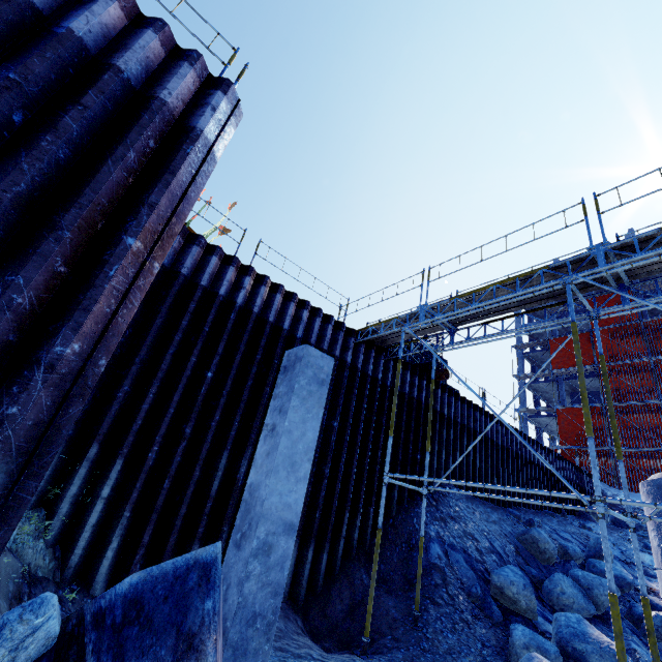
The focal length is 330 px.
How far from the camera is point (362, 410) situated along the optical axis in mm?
10625

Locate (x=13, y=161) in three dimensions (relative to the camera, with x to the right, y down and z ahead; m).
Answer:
(-3.02, -1.61, 3.15)

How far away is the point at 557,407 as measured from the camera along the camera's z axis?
111ft

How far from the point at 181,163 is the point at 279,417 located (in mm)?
3622

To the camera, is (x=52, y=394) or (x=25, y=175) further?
(x=25, y=175)

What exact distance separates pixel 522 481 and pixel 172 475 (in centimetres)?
1663

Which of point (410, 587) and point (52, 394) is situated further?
point (410, 587)

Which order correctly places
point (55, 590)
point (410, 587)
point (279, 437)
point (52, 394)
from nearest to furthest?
point (52, 394) → point (279, 437) → point (55, 590) → point (410, 587)

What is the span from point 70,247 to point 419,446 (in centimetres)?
1158

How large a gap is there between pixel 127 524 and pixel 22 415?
473cm

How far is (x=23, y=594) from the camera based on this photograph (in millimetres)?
4793

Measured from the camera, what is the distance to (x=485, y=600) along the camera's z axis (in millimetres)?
8148

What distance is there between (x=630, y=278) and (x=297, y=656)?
953 cm

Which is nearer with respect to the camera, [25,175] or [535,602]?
[25,175]

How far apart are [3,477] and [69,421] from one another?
608mm

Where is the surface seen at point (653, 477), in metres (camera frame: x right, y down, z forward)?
(6.36, 2.89, 6.53)

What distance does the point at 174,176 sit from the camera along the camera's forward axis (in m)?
4.09

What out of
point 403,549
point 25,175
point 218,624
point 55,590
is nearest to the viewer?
point 218,624

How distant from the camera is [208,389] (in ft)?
25.4

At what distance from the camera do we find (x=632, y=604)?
9719 mm

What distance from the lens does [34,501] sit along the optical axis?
18.0ft

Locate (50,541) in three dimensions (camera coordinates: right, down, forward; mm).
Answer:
(-4656, 3490, 5488)

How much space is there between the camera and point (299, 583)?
8.05 metres
